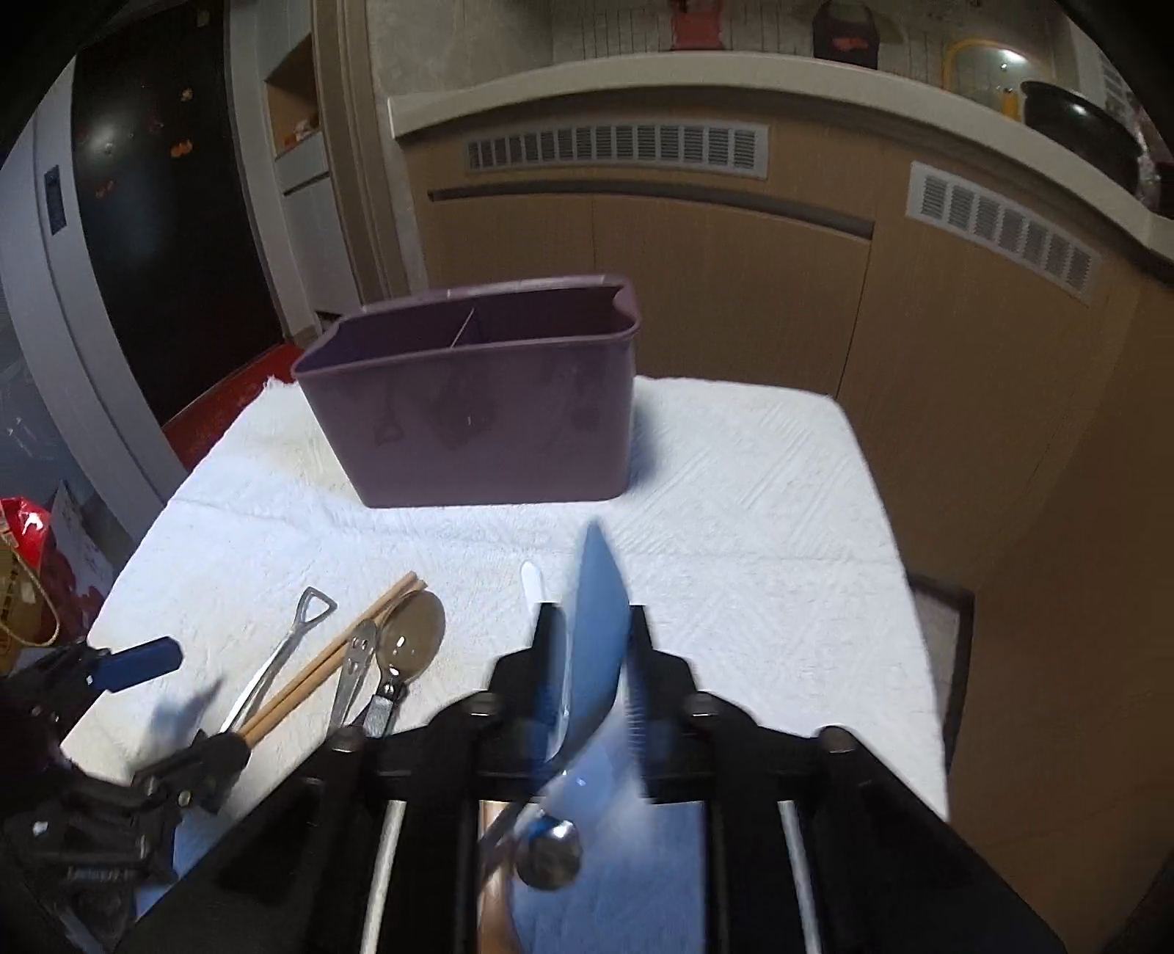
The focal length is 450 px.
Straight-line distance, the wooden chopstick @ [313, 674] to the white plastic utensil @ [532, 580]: 5.1 in.
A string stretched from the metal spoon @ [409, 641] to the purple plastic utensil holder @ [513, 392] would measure 5.2 in.
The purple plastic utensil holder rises 4.1 in from the work surface.
